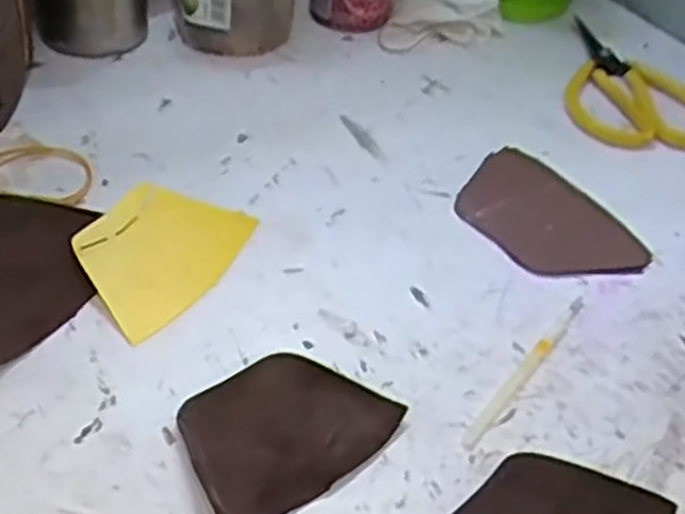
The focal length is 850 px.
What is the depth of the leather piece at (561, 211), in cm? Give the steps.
Opposite edges: (488, 154), (641, 272)
True size across the view ≈ 11.9 cm
Size in the image = √((641 − 488)² + (272 − 154)²) = 193 px
Distance = focal length × true size ÷ size in the image = 850 × 11.9 ÷ 193 = 52.4 cm
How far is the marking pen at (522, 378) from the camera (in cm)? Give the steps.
Opposite edges: (582, 298), (464, 447)
True size across the view ≈ 9.6 cm
Size in the image = √((582 − 464)² + (447 − 298)²) = 190 px
Distance = focal length × true size ÷ size in the image = 850 × 9.6 ÷ 190 = 42.9 cm
